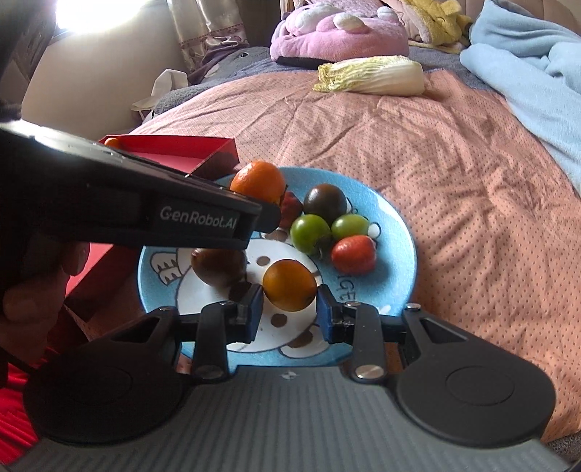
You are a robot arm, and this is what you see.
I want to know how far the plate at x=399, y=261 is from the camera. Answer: Around 180 millimetres.
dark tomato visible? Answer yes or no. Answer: Yes.
